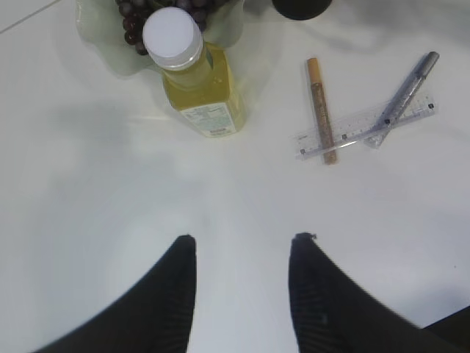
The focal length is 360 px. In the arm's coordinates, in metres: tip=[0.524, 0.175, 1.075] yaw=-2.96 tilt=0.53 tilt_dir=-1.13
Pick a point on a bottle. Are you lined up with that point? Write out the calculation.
Bottle: pixel (198, 80)
Going straight down, the gripper lands at: (277, 230)
Offset right in the image ≈ -0.056 m
Offset up in the image ≈ 0.123 m
Image right, in the arm's axes = (cos(yaw), sin(yaw)) = (cos(-2.96), sin(-2.96)) = (-0.984, -0.181)
Image up, in the arm's axes = (-sin(yaw), cos(yaw)) = (0.181, -0.984)
Move = offset right × image right + offset up × image up = -0.056 × (-0.984, -0.181) + 0.123 × (0.181, -0.984) = (0.077, -0.111) m
Goal = tip + move = (0.524, 0.175) + (0.077, -0.111) = (0.601, 0.064) m
Length of the move = √(0.077² + (-0.111)²) = 0.135 m
Lined up (within 0.02 m)? 0.135 ≥ 0.02, so no
